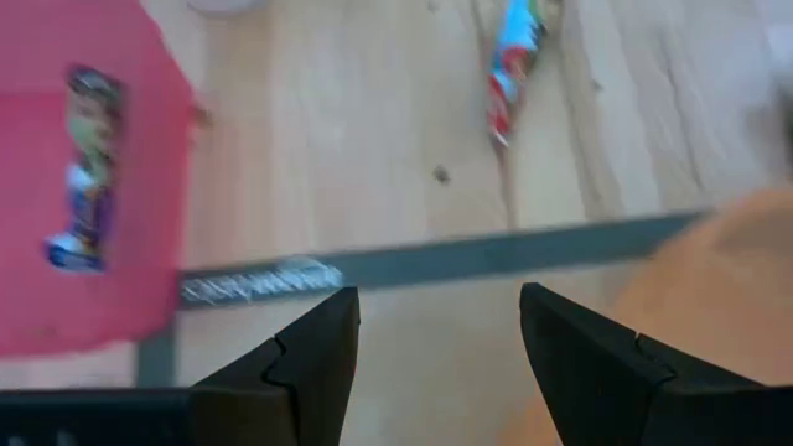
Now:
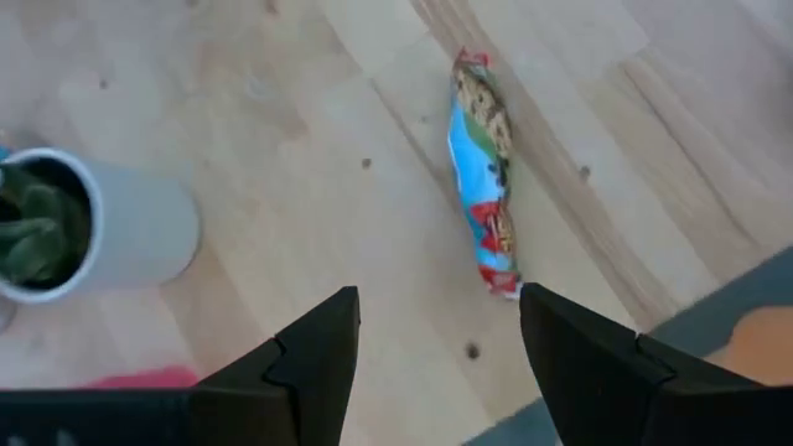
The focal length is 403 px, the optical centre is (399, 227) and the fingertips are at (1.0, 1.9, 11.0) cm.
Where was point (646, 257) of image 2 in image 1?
[615, 164]
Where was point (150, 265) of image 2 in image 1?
out of view
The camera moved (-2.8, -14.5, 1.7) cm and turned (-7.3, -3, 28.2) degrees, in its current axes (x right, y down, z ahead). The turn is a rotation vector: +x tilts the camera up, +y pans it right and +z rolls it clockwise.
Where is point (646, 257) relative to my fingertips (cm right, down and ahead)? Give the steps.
In image 1: (615, 164)
Lens distortion: small
Corrected for the turn = (615, 164) rotated by (7.3, 3, -28.2) degrees = (580, 1)
Shift in y = 1 - 257 = -256 px
Pixels from centre = 1 - 227 = -226 px
Depth = (focal length * move down - pixels from centre * move ahead) / shift = (403 * (-14.5) - (-226) * 1.7) / (-256) = (-5843.5 - (-384.2)) / (-256) = -5459.3 / (-256) = 21.3 cm
Right of the camera = (x - centre x) * depth / focal length = (646 - 399) * 21.3 / 403 = 13.1 cm
Down from the camera = (y - centre y) * depth / focal length = (257 - 227) * 21.3 / 403 = 1.6 cm
Offset = (right, down, depth) - fingertips = (13.1, 1.6, 21.3) - (1.0, 1.9, 11.0) = (12.1, -0.3, 10.3) cm
Between the fingers? no
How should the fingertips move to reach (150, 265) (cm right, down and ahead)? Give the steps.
In image 1: out of view, so can't triangulate
Estimated depth ≈ 22.5 cm
Right of the camera ≈ -14.1 cm
Down from the camera ≈ 2.2 cm
Offset = (right, down, depth) - fingertips = (-14.1, 2.2, 22.5) - (1.0, 1.9, 11.0) = (-15.1, 0.3, 11.5) cm
Between the fingers? no
